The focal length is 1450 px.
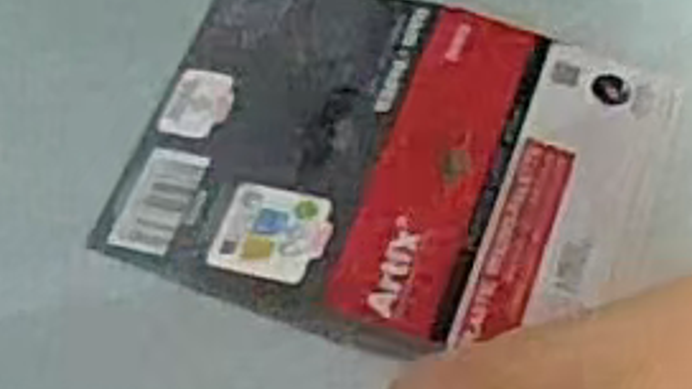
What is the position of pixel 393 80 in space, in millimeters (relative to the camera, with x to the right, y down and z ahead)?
(13, -31, 389)

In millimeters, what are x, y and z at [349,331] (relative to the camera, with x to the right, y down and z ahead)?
(1, 33, 350)

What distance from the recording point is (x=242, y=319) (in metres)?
0.353

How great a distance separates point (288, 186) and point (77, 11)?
8.9 cm

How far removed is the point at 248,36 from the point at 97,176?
5.9cm

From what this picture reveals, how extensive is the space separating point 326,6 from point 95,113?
2.79 inches

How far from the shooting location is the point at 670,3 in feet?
1.358

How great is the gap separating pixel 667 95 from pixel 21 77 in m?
0.177

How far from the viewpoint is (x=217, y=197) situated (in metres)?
0.371

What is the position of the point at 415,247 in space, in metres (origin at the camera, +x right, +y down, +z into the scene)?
(0.017, 0.013, 0.360)

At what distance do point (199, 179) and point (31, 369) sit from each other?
2.59 inches

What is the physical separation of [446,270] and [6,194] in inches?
4.58

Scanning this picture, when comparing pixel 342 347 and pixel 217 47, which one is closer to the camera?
pixel 342 347

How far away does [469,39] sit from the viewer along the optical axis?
1.306 ft

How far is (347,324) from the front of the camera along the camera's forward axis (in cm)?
35.0

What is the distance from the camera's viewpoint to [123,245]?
1.209 ft

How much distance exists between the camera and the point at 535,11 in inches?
16.08

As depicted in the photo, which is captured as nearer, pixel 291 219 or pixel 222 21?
pixel 291 219

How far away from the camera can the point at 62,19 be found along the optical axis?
0.412m

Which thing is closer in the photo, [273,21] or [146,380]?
[146,380]

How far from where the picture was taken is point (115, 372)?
13.68 inches
